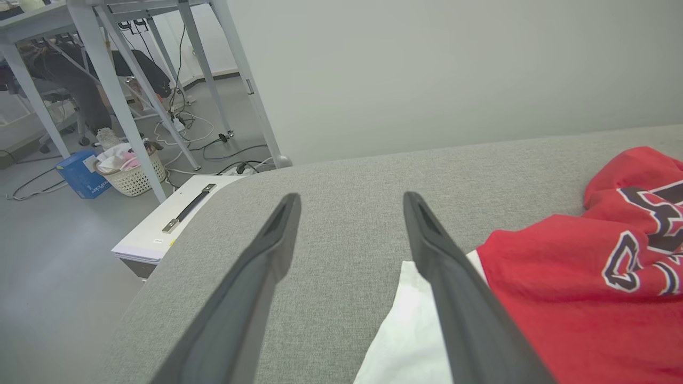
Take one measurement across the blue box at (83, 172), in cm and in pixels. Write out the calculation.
Physical span: about 21.3 cm
Edges: (71, 155), (98, 194)
Apparent span = sqrt((98 - 71)^2 + (194 - 155)^2) = 47 px
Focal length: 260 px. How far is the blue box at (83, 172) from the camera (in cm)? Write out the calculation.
Depth = focal length * physical span / apparent span = 260 * 21.3 / 47 = 117.8 cm
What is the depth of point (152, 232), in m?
0.67
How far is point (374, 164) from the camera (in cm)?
40.8
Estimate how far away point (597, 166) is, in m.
0.31
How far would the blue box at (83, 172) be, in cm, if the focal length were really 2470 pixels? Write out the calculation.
Depth = focal length * physical span / apparent span = 2470 * 21.3 / 47 = 1119.4 cm
